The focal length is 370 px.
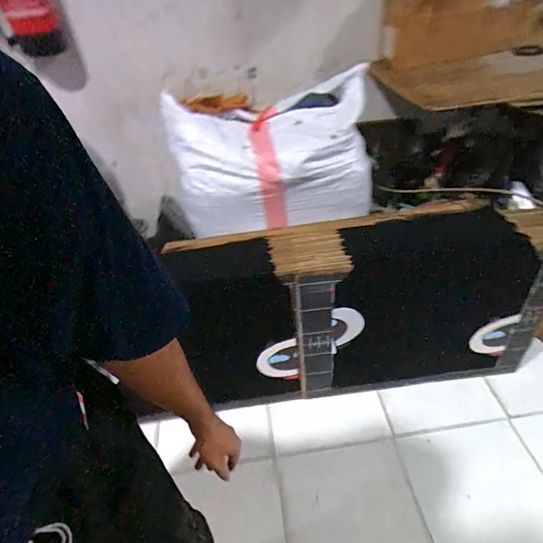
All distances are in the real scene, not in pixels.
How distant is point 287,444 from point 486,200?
117.0cm

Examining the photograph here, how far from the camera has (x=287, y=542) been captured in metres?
1.09

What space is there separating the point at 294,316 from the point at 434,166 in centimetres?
110.4

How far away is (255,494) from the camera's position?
3.877ft

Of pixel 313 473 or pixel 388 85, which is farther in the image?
pixel 388 85

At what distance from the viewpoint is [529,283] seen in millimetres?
1120

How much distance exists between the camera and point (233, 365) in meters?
1.29

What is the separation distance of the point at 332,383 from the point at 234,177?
837 millimetres

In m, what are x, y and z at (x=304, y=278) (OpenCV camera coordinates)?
(0.091, 0.021, 1.043)

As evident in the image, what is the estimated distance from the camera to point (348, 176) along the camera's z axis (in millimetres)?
1063

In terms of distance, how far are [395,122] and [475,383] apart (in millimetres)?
1140

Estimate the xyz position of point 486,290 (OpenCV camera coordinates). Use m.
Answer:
(0.684, 0.061, 1.184)

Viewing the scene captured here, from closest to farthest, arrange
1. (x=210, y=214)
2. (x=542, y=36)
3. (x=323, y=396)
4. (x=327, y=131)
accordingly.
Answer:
(x=327, y=131), (x=210, y=214), (x=323, y=396), (x=542, y=36)

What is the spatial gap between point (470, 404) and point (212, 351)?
920 mm

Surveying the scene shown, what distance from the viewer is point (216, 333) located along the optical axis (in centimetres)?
124.1

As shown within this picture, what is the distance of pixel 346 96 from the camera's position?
1048 millimetres

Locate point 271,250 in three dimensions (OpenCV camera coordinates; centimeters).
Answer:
(0.1, -6.0, 107.3)

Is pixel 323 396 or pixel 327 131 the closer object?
pixel 327 131

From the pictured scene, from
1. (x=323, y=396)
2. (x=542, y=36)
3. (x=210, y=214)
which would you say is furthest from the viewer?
(x=542, y=36)

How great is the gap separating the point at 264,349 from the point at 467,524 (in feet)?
2.48

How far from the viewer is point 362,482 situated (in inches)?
46.33

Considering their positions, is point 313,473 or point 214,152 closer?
point 214,152

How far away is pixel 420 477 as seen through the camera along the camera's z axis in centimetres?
115.4
